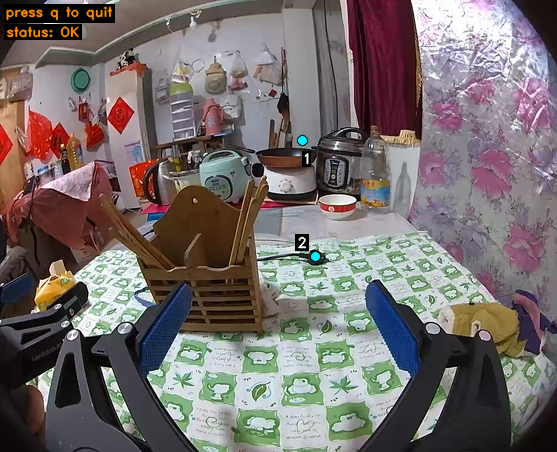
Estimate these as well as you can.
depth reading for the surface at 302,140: 2120 mm
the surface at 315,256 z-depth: 423 mm
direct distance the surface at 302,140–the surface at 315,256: 1941 mm
